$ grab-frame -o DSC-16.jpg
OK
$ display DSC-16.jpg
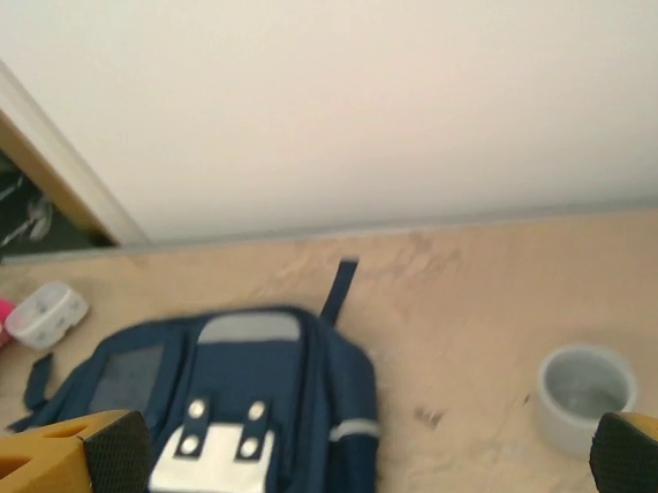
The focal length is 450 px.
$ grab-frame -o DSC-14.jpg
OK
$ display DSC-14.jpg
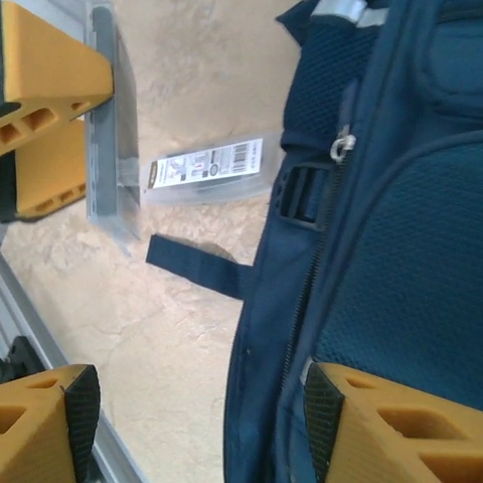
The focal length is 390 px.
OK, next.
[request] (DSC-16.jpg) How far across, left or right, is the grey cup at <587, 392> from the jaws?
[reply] Best guess: 19.1 cm right.
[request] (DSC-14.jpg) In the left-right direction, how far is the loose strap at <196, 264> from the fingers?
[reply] 0.6 cm left, roughly.
